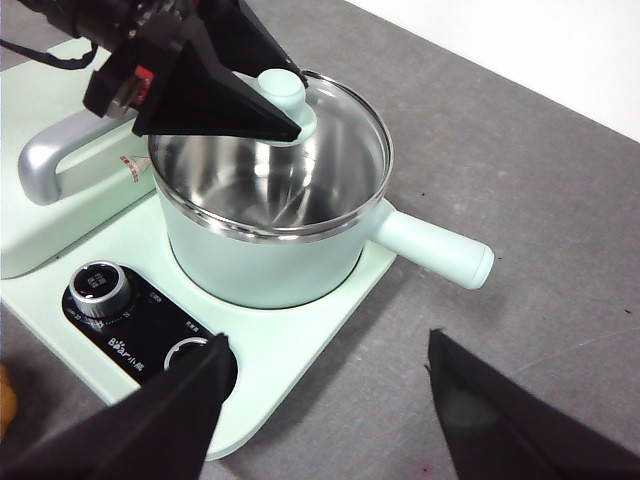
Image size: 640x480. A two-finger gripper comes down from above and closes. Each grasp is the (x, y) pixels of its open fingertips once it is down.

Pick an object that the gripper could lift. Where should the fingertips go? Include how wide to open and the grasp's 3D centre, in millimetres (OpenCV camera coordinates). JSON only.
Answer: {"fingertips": [[64, 307], [137, 277]], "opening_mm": 46, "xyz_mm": [-150, 36, 302]}

